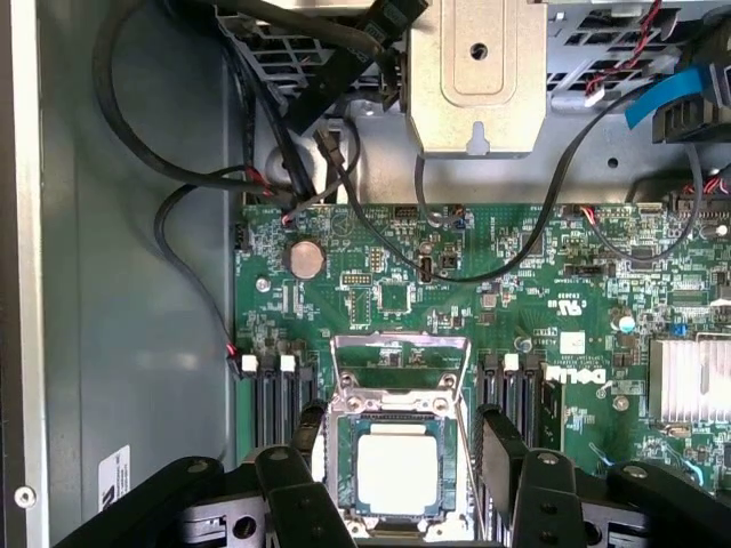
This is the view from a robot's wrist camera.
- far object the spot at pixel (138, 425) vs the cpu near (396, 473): The cpu near (396, 473)
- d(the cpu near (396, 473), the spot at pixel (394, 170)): 0.168 metres
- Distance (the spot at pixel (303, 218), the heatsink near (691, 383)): 0.221 metres
